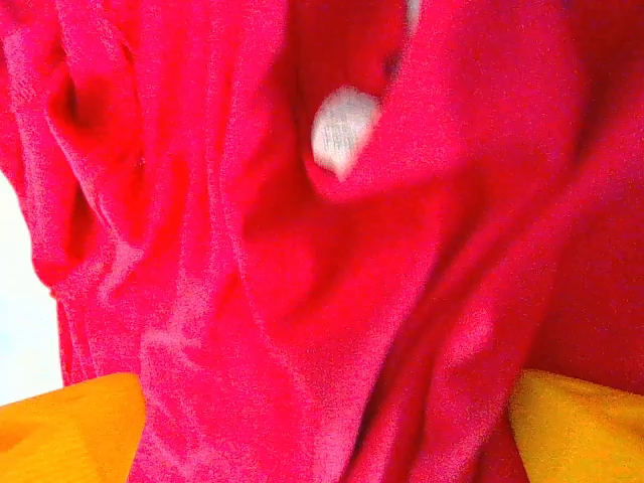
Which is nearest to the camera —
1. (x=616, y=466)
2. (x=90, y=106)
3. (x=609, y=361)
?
(x=616, y=466)

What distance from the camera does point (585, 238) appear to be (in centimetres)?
8.0

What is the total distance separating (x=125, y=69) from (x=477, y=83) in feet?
0.395

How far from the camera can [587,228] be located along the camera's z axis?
0.079 meters

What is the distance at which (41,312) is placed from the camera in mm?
284

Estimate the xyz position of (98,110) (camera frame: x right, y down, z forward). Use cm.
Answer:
(-8.2, -5.0, 14.6)

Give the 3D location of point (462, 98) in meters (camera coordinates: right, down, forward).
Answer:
(0.029, -0.029, 0.080)

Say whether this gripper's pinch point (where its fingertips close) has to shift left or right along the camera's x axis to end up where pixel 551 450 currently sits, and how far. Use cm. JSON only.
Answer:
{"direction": "right", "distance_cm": 4.4}

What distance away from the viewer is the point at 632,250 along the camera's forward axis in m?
0.076

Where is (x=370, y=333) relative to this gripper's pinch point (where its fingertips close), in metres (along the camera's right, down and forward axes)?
(0.012, -0.013, 0.004)

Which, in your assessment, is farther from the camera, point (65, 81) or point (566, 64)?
point (65, 81)

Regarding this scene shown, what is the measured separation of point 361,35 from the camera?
9.2 centimetres

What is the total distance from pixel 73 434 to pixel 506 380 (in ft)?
0.288

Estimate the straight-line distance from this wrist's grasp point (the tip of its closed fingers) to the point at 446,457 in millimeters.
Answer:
34

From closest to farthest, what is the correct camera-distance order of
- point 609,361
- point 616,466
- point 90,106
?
point 616,466, point 609,361, point 90,106

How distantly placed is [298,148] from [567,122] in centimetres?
6.0

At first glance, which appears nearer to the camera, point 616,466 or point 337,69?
point 616,466

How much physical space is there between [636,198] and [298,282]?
2.89 inches

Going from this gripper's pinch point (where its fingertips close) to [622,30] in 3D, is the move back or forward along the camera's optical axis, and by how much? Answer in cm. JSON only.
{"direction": "back", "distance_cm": 2.1}

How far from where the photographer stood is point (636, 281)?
7.7 centimetres

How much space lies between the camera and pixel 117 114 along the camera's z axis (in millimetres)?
145

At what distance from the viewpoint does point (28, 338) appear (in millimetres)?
315

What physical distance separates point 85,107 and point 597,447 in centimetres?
17.8

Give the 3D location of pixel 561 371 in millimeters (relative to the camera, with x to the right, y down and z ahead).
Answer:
(55, 29, 89)

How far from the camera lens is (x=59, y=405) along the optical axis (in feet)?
0.245

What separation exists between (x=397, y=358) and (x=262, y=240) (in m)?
0.046
